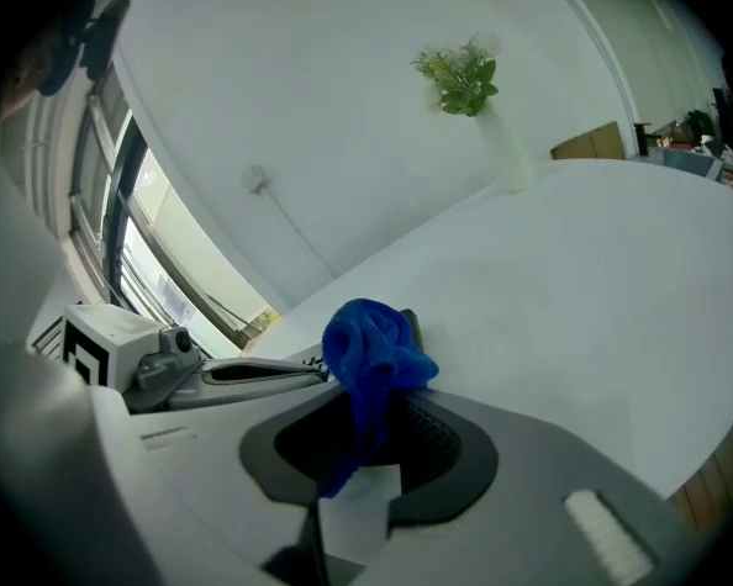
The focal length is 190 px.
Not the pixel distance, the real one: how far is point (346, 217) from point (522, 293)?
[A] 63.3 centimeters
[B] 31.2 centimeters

[A]

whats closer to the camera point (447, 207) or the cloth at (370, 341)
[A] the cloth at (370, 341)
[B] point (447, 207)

[A]

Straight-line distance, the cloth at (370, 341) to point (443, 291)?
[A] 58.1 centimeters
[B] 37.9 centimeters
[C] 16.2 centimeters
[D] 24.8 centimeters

[C]

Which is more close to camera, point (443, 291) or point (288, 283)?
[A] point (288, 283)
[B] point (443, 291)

[B]

